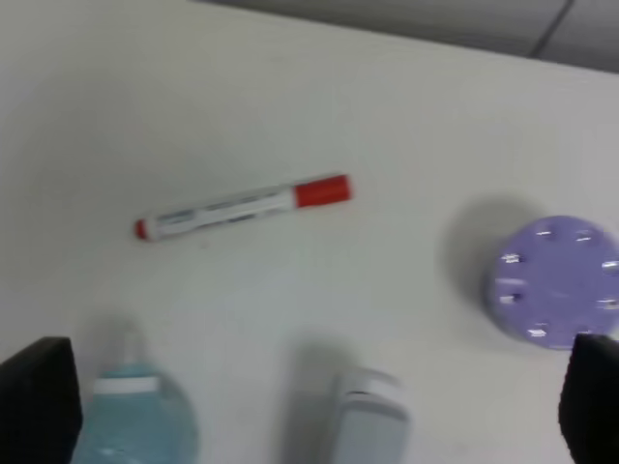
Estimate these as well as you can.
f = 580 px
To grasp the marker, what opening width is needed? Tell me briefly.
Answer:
1.7 centimetres, roughly.
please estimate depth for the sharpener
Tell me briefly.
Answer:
Its depth is about 33.2 centimetres.
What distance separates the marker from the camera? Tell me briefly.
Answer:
It's about 37.3 centimetres away.
